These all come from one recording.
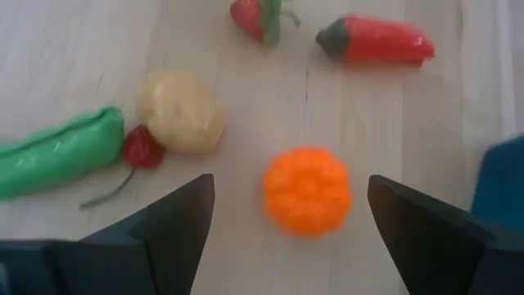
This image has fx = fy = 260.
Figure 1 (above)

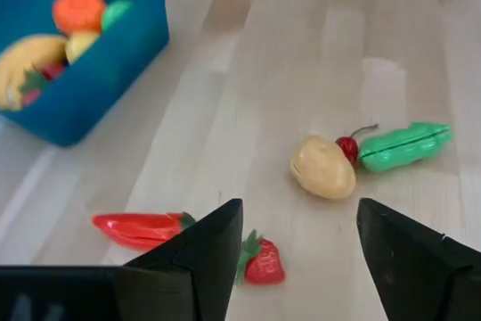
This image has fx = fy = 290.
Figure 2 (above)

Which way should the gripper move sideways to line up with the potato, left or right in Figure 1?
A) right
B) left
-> B
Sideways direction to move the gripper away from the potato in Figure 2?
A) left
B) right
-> A
